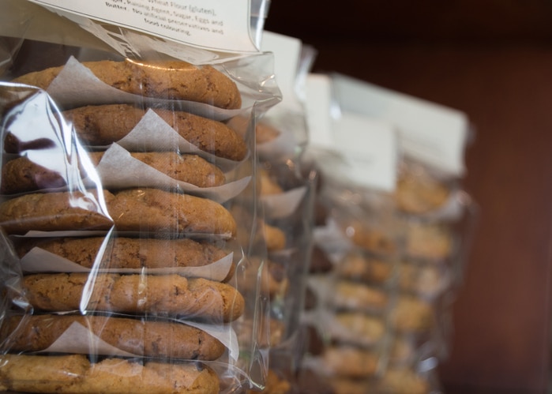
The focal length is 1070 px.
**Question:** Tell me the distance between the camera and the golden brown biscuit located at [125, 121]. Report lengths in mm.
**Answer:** 329 mm

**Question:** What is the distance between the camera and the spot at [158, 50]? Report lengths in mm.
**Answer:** 352 mm

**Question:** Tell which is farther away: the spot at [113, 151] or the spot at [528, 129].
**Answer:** the spot at [528, 129]

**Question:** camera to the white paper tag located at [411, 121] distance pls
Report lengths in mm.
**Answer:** 606 mm

